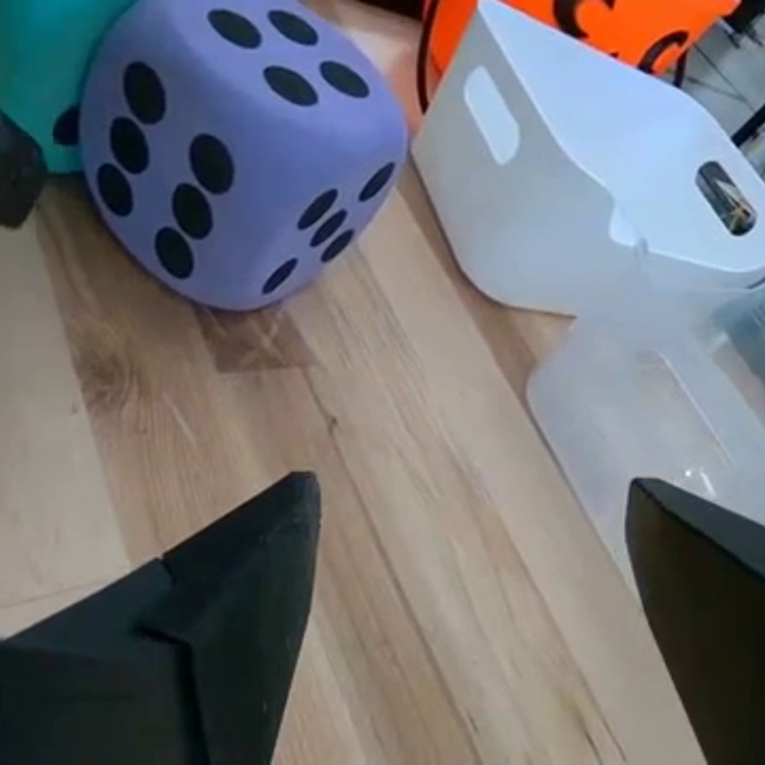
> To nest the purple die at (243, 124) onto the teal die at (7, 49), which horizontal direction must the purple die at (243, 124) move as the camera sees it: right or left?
left
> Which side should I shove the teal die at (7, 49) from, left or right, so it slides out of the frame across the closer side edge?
right
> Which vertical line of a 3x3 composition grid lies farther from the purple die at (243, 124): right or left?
right
